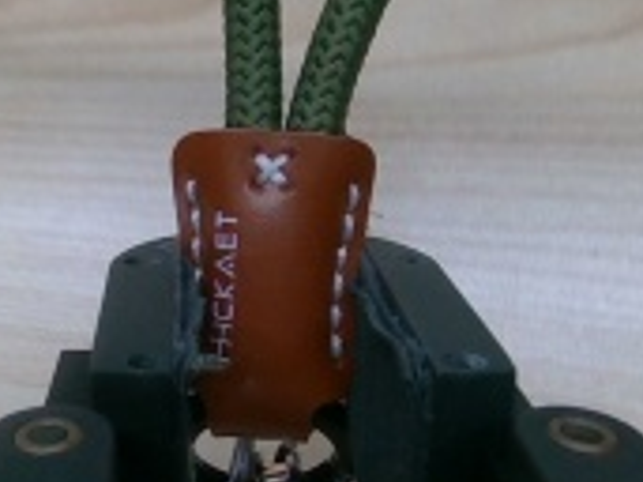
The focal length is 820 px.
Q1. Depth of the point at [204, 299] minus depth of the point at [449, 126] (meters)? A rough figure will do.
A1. -0.09 m

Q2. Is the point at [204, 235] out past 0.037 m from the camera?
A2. Yes

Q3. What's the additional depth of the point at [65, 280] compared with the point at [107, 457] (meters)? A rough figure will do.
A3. 0.11 m

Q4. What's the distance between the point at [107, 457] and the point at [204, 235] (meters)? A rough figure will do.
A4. 0.03 m

